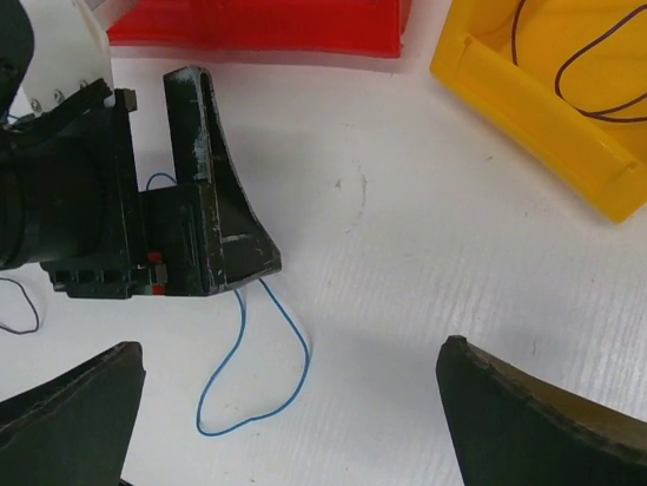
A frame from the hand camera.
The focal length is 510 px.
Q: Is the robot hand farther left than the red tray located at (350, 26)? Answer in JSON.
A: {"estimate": true}
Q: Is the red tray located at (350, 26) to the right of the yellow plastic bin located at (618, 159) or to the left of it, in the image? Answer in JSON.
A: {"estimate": "left"}
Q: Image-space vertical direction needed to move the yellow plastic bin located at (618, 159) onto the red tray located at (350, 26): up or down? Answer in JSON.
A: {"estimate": "up"}
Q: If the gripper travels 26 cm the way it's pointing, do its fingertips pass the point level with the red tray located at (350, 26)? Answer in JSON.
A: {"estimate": true}
